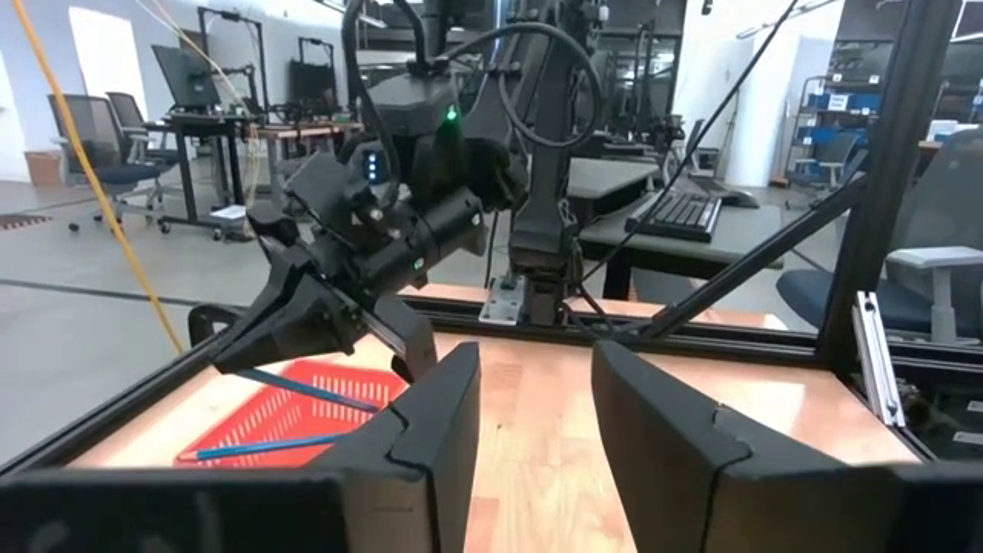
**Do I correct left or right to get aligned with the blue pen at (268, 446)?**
left

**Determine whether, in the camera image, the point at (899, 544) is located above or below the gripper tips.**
below

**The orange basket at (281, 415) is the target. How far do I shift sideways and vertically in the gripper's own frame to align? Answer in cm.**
left 20.1 cm, down 20.8 cm

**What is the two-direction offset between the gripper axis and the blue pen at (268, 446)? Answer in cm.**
left 18.5 cm, down 19.3 cm

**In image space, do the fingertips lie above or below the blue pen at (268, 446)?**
above

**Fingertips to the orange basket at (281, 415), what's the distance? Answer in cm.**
40.0 cm

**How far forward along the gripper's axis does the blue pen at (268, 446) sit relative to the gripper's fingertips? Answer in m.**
0.215 m

